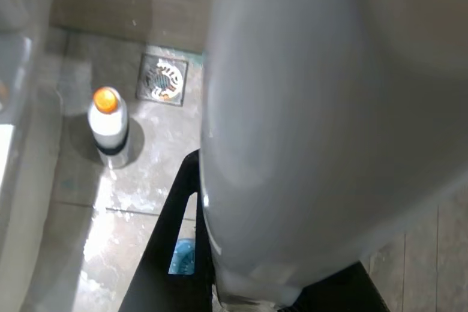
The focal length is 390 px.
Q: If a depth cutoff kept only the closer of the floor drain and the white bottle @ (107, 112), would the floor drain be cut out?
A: yes
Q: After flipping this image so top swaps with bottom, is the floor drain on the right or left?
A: left
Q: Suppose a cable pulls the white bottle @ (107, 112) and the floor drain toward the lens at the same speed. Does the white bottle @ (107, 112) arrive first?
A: yes
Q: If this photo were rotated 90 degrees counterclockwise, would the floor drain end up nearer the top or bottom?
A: bottom
